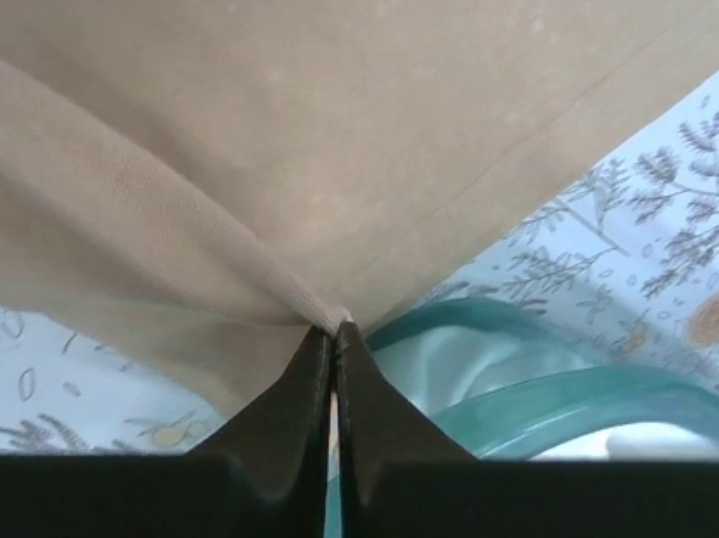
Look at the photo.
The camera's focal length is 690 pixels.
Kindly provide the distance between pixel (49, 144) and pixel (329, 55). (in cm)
That's roughly 7.5 centimeters.
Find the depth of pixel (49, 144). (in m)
Roughly 0.158 meters.
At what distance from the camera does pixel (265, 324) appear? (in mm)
The depth is 193 millimeters.
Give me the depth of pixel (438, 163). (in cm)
It's about 22.0 centimeters away.
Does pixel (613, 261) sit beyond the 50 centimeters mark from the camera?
No
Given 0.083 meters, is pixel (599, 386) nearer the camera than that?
No
